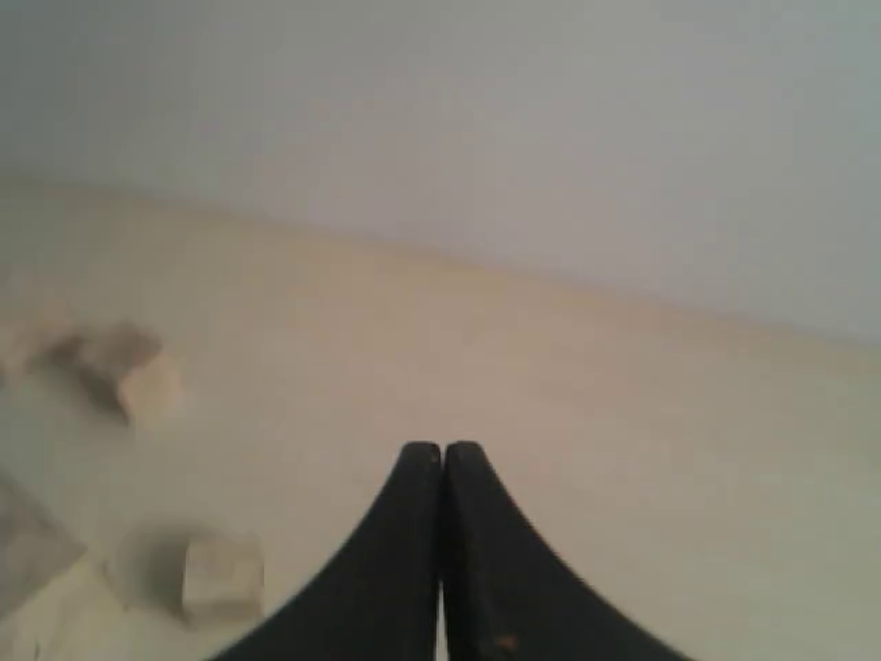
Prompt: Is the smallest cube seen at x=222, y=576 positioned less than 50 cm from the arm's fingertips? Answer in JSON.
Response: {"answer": true}

